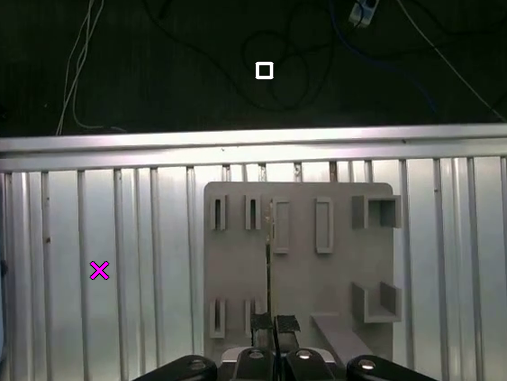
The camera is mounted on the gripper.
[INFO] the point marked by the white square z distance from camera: 48.7 inches
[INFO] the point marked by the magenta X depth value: 15.2 inches
